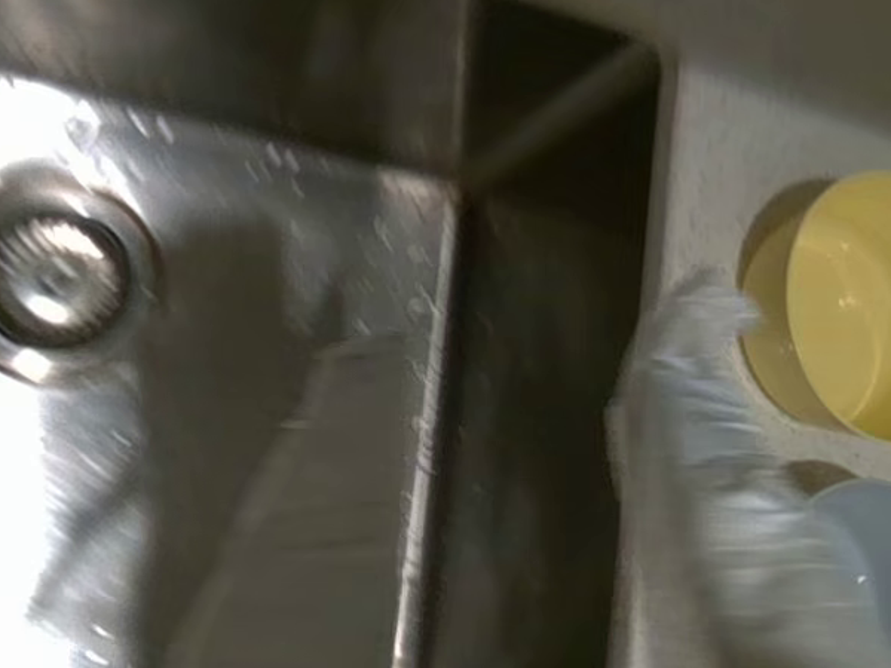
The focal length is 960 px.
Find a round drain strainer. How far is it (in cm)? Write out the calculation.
Position in the image: (49, 257)
Endpoints: (0, 367), (94, 190)
Apparent size = sqrt((94 - 0)^2 + (367 - 190)^2) = 200 px
Real size ≈ 11.8 cm
Depth = focal length * real size / apparent size = 960 * 11.8 / 200 = 56.6 cm
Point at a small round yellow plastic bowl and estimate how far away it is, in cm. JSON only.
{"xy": [869, 346], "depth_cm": 48.6}
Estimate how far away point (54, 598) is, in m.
0.541
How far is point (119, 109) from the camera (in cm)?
57.4
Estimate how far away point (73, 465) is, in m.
0.551
